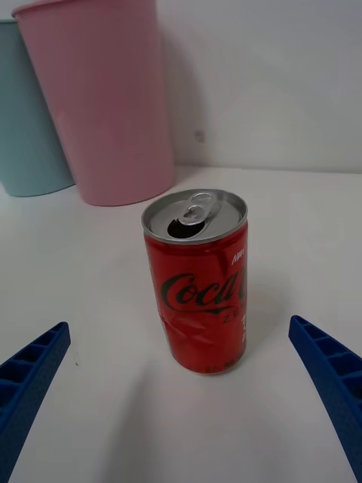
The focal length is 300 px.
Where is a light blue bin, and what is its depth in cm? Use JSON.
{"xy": [30, 152], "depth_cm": 42.9}
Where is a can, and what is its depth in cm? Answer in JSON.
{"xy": [197, 255], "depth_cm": 13.0}
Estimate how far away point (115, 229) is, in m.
0.350
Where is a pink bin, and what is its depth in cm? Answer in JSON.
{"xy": [102, 81], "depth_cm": 31.7}
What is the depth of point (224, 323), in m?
0.157
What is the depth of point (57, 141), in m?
0.442
